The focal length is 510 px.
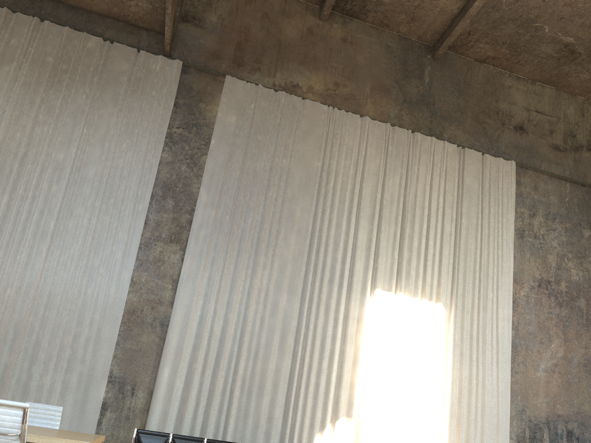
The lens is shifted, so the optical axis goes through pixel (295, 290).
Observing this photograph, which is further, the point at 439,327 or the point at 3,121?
the point at 439,327

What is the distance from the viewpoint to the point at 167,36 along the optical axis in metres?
10.8

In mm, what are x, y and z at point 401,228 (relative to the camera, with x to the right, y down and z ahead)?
(2493, -1450, 11874)

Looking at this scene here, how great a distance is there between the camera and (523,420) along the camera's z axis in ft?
38.3

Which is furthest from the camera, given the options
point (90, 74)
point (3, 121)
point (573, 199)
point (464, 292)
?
point (573, 199)

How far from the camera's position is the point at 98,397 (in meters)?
9.29

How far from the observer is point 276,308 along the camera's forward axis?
1054cm

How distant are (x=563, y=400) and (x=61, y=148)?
41.0ft

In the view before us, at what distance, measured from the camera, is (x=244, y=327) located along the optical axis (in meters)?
10.2

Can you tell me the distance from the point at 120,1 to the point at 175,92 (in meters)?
2.13

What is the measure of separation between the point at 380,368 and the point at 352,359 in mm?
640

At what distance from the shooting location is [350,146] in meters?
12.0

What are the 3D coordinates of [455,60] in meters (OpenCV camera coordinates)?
(4.33, -6.20, 13.70)

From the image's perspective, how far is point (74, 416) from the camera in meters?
9.10

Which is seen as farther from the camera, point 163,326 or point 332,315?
point 332,315

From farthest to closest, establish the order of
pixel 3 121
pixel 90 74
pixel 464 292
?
pixel 464 292, pixel 90 74, pixel 3 121

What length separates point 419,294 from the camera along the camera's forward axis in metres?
11.6

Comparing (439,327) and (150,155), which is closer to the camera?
(150,155)

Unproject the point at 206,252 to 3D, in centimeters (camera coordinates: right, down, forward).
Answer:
(-183, -77, 1041)

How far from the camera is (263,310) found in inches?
413

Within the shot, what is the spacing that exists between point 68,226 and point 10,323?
2097 millimetres

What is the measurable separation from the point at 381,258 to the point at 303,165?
109 inches

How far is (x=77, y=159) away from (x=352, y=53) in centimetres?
724
